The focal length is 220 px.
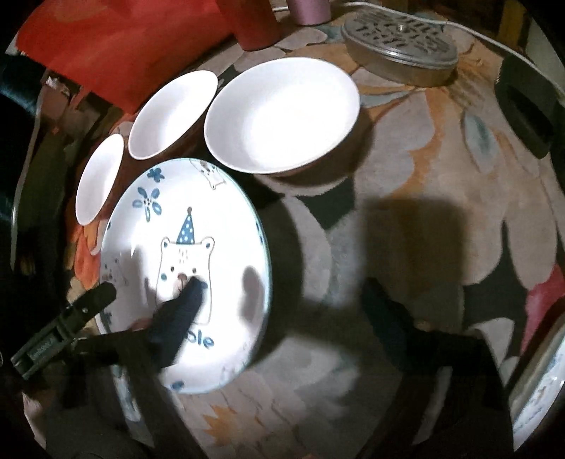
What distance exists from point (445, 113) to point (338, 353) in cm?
22.8

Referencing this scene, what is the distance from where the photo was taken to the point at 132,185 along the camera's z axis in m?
0.168

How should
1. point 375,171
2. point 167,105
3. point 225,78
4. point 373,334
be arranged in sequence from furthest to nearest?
1. point 225,78
2. point 167,105
3. point 375,171
4. point 373,334

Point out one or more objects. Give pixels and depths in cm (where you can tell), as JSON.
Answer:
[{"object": "red cloth", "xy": [117, 49]}, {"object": "round metal perforated lid", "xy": [399, 46]}, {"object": "pink cylinder", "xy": [307, 10]}, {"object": "blue bear drawing", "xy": [186, 268], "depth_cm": 16.6}]

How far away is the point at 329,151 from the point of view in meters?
0.111

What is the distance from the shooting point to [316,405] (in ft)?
0.393

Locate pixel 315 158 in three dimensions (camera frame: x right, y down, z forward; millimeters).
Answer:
(20, -35, 111)

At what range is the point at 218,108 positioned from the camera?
14.7cm

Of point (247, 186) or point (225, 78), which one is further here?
point (225, 78)

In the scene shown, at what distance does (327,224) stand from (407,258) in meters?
0.063

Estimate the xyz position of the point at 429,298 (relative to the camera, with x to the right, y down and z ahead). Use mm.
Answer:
(105, 52, 118)

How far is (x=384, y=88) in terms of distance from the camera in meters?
0.163

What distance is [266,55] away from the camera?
0.219m

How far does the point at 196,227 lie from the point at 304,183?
9.4 cm

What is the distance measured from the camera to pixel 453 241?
121mm

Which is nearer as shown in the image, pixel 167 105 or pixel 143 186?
pixel 143 186

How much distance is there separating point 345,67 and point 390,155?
0.119 meters

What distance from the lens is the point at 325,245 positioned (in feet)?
0.485
